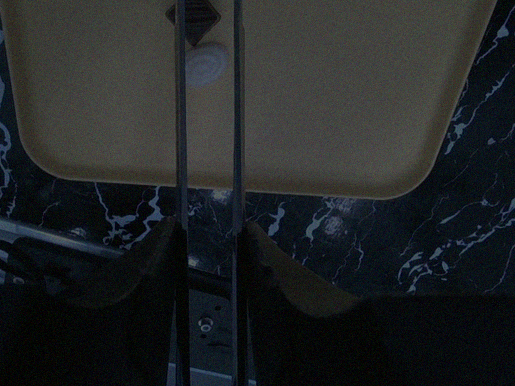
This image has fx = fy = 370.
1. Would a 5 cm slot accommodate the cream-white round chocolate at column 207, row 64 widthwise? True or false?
true
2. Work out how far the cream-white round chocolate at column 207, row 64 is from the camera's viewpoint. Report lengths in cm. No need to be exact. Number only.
24
